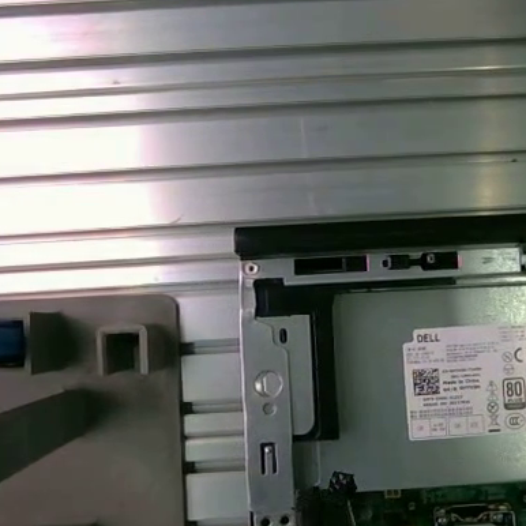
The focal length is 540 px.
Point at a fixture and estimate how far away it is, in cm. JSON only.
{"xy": [19, 443], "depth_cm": 26.2}
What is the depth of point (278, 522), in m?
0.191
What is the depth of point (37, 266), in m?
0.364
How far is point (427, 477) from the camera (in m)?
0.206
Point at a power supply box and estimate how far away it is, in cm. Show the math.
Position in the image: (481, 376)
Edges: (469, 284), (481, 481)
Size in the image = sqrt((481 - 469)^2 + (481 - 284)^2) = 197 px
True size ≈ 7.6 cm
Depth = focal length * true size / size in the image = 540 * 7.6 / 197 = 20.8 cm
